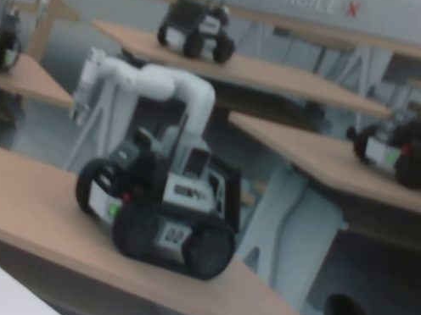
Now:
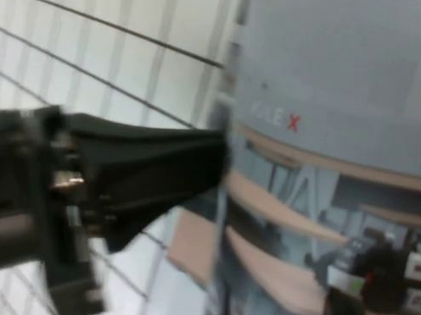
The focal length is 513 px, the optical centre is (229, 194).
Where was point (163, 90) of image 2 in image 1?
out of view
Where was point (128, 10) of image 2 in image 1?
out of view
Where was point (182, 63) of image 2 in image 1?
out of view
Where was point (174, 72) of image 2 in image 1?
out of view
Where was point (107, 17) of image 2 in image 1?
out of view
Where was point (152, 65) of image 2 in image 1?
out of view
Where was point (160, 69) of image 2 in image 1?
out of view
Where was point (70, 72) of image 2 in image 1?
out of view
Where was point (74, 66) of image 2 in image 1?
out of view
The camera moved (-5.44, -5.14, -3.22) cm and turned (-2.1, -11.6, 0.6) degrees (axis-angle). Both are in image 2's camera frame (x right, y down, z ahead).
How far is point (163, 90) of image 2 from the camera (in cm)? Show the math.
Same point in image 1: out of view, so can't triangulate
Estimated depth ≈ 34.5 cm
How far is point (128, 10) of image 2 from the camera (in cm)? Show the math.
Same point in image 1: out of view, so can't triangulate
Estimated depth ≈ 37.2 cm
